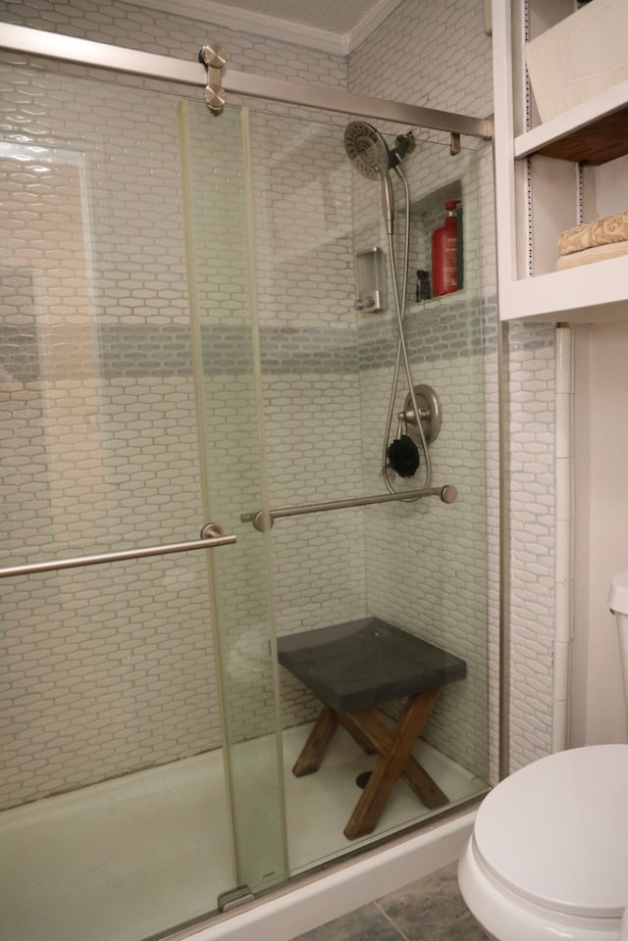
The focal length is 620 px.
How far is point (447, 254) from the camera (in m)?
1.664
